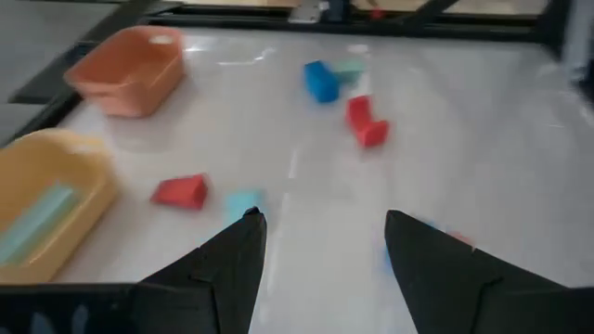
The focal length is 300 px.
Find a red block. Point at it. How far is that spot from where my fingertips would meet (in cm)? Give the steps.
Where the fingertips would meet: at (327, 222), depth ≈ 11.0 cm
Red block: at (181, 193), depth ≈ 30.5 cm
Ahead = object depth − fingertip depth = 30.5 − 11.0 = 19.5 cm
Right of the fingertips ≈ -13.0 cm
Down from the fingertips ≈ 0.5 cm
Distance = √(ahead² + right² + down²) = √(19.5² + (-13.0)² + 0.5²) = 23.4 cm
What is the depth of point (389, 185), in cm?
33.1
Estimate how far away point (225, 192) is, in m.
0.329
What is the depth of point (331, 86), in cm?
40.9
